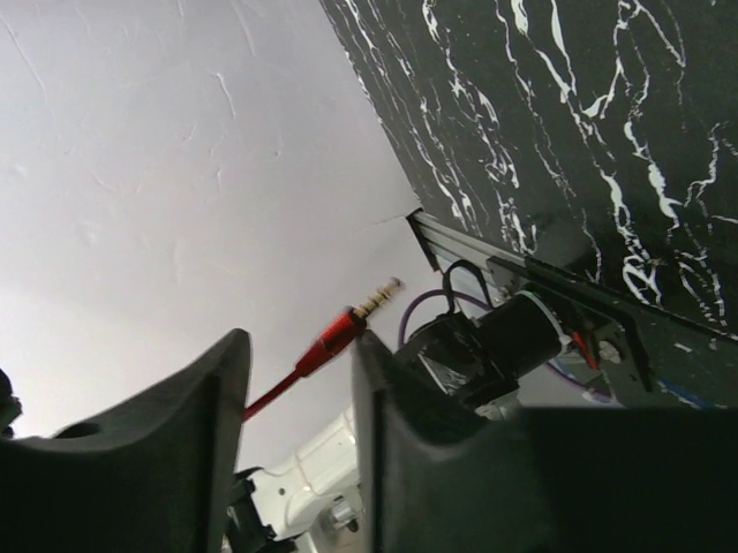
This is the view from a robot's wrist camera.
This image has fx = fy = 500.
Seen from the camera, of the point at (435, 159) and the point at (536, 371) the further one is the point at (536, 371).
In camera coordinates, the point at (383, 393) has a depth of 94 millimetres.
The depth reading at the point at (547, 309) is 431 millimetres.
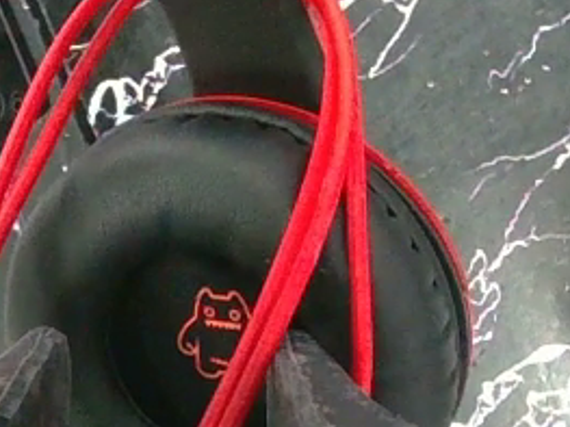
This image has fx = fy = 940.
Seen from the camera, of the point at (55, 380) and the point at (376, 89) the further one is the point at (376, 89).
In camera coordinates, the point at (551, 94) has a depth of 344 millimetres.
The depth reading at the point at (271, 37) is 166 millimetres.
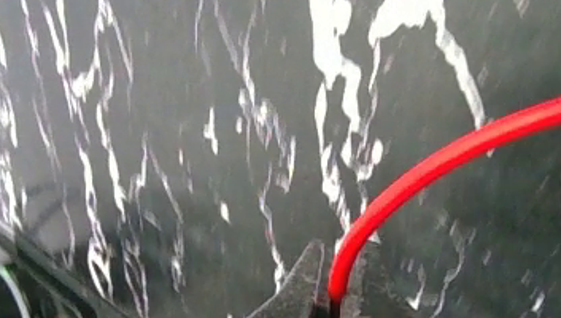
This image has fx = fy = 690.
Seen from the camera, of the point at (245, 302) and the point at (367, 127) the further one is the point at (245, 302).
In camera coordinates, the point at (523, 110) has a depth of 168 millimetres.
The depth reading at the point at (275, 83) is 245 millimetres.
